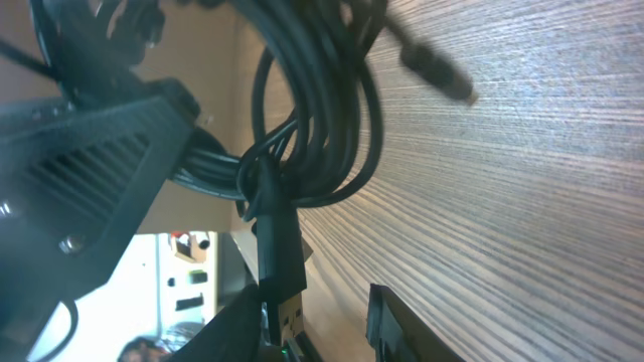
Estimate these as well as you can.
> Must the end effector translate rightward to align with the small plug @ (424, 61)? Return a boolean.
true
> From the hand camera, give the small plug @ (424, 61)'s vertical offset from the gripper centerline.
up by 5.2 cm
> If the gripper moves 40 cm in the direction it points, is it still short of the small plug @ (424, 61), or not? Return a boolean.
false
